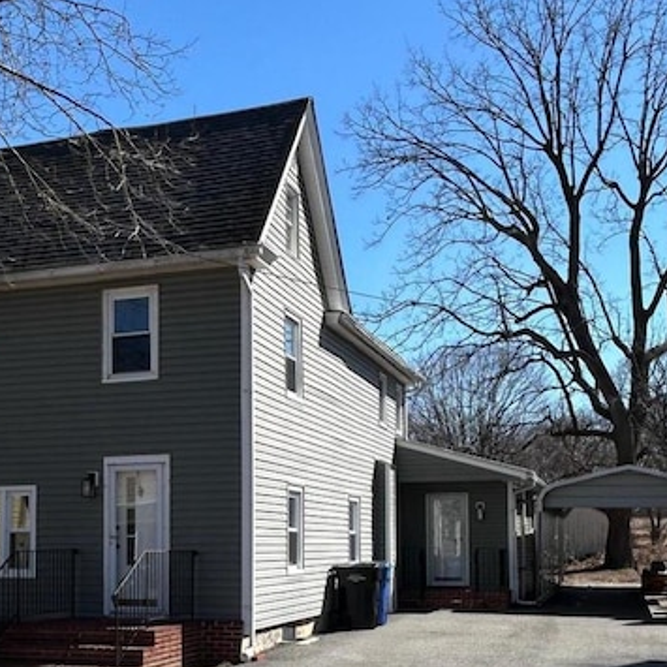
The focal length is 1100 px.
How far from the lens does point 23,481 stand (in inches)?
641

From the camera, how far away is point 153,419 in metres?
15.7

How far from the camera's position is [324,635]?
17716mm

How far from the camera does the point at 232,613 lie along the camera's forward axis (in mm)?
14826

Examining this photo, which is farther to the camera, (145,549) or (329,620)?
(329,620)

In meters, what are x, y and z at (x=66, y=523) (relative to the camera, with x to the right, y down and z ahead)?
(-3.95, 2.80, 15.94)

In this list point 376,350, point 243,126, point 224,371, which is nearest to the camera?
point 224,371

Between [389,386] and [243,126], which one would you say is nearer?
[243,126]

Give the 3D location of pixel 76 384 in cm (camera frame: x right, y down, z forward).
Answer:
(-385, 75, 1625)

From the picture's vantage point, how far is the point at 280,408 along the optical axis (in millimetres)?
16670

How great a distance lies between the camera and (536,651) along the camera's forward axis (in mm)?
15351

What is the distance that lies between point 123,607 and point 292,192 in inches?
280

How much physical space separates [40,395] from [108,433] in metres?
1.36

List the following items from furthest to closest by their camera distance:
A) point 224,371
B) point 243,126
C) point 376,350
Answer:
point 376,350 → point 243,126 → point 224,371

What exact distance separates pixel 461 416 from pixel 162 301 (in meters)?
40.0

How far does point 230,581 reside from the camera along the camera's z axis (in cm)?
1493

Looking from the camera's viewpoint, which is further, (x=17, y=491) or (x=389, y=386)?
(x=389, y=386)

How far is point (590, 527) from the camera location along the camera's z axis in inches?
2095

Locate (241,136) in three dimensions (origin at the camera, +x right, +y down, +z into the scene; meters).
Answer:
(-1.50, -3.18, 18.07)

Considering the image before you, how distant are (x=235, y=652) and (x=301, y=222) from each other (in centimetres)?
746

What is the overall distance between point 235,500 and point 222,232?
12.6ft

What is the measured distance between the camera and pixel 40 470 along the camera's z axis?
1623 cm

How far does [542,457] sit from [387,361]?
3885 centimetres
